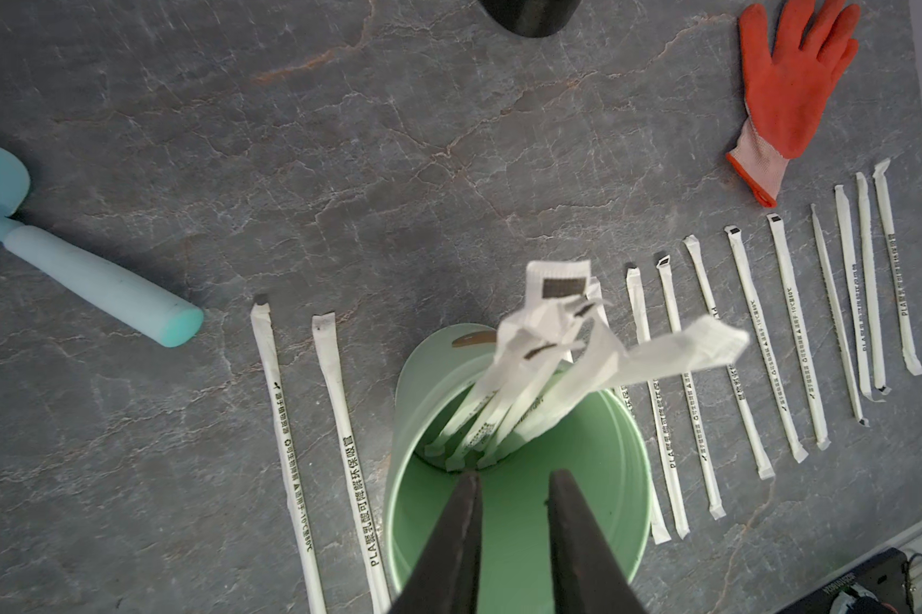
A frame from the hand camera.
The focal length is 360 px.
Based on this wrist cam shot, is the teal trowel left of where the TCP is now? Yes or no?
Yes
